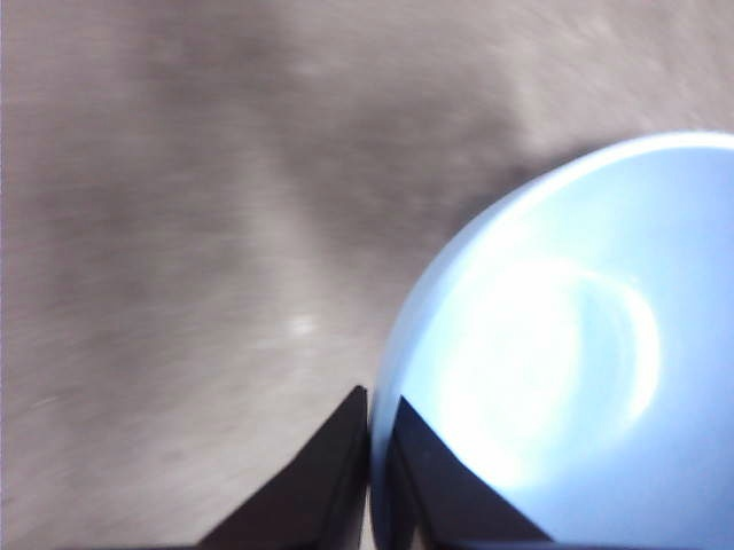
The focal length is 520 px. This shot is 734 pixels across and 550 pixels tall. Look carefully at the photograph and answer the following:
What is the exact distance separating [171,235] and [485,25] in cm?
21.1

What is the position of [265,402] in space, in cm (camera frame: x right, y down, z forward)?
(-5.5, 6.4, 26.2)

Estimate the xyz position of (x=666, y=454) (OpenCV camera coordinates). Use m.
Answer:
(0.088, 0.054, 0.159)

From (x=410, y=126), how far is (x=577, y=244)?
0.514 feet

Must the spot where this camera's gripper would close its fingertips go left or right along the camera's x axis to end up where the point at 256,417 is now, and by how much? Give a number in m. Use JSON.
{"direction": "left", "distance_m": 0.061}

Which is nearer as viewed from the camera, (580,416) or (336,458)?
(336,458)

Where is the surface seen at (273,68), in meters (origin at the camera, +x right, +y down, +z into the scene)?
(-0.053, -0.109, 0.274)

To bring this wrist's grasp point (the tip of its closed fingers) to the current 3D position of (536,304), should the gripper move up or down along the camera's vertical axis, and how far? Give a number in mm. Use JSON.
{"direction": "up", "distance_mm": 21}

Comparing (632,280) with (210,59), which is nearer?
(632,280)

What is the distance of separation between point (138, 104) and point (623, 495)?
263 mm

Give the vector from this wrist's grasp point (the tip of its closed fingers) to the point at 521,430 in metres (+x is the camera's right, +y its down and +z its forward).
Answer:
(0.043, 0.018, 0.036)

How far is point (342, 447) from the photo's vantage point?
0.302ft

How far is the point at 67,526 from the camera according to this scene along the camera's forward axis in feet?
0.79

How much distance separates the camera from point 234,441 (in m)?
0.26

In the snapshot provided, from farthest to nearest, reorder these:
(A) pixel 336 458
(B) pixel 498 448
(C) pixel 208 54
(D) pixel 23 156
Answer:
(C) pixel 208 54, (D) pixel 23 156, (B) pixel 498 448, (A) pixel 336 458

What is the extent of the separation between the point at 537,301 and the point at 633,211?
1.49 inches

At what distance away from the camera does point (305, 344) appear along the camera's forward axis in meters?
0.27

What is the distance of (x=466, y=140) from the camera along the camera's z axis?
295 millimetres

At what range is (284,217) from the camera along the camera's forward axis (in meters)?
0.27

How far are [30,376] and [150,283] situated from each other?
67 millimetres

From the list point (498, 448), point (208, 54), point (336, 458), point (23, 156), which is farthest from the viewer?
point (208, 54)

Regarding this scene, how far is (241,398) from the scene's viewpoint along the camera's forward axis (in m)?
0.26

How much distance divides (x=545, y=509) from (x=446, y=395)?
4.6 centimetres

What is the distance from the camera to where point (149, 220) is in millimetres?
255

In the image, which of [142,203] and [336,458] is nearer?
[336,458]

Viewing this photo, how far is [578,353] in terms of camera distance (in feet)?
0.53

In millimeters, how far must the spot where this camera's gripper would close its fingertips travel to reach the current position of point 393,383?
18
